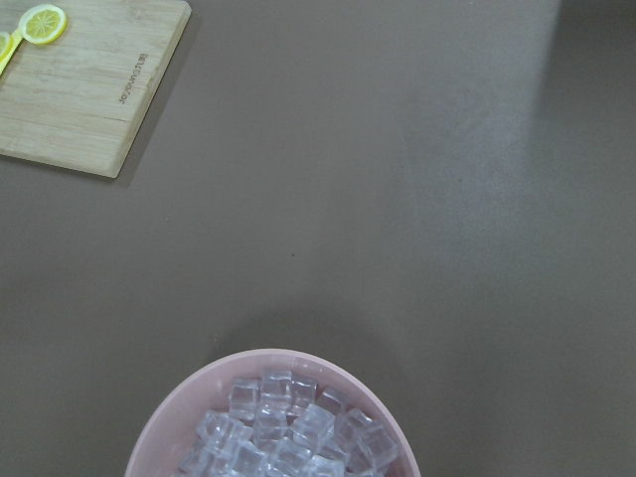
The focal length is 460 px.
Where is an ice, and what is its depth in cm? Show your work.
Pixel: (243, 397)
Endpoints: (243, 379), (243, 419)
Size in the image = 419 - 379 = 40 px
Physical size ≈ 3.0 cm
Distance = focal length · physical size / size in the image = 460 · 3.0 / 40 = 34.5 cm
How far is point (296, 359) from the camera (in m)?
0.319
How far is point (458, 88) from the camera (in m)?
0.467
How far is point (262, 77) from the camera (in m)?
0.523
